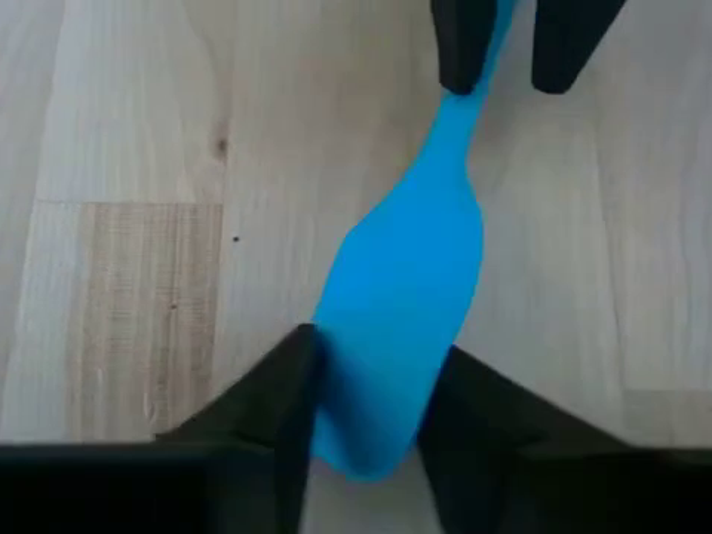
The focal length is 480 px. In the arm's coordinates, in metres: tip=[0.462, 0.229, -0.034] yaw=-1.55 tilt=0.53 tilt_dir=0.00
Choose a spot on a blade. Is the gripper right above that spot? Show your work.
Blade: pixel (384, 373)
Where the gripper would land: (366, 345)
Offset right in the picture ≈ 0.001 m
Offset up in the picture ≈ -0.005 m
Picture right, in the arm's axes = (cos(yaw), sin(yaw)) = (cos(-1.55), sin(-1.55)) = (0.021, -1.000)
Picture up, in the arm's axes = (-sin(yaw), cos(yaw)) = (1.000, 0.021)
Move = offset right × picture right + offset up × picture up = 0.001 × (0.021, -1.000) + (-0.005) × (1.000, 0.021) = (-0.005, -0.001) m
Target = tip + move = (0.462, 0.229) + (-0.005, -0.001) = (0.457, 0.228) m
Length of the move = √((-0.005)² + (-0.001)²) = 0.005 m
Lined up (within 0.02 m)? 0.005 < 0.02, so yes
